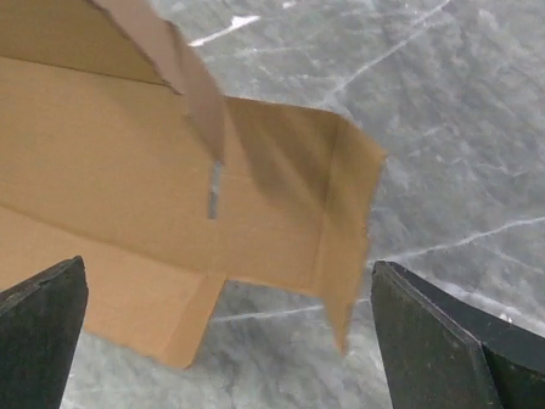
camera to point (94, 287) distance pls
A) 17.7 cm
B) 29.1 cm
B

depth from camera for point (258, 68)
A) 141.8 cm
B) 36.7 cm
C) 72.2 cm
D) 18.7 cm
B

What's the depth of point (273, 332) in this frame?
A) 117.7 cm
B) 29.6 cm
C) 59.0 cm
B

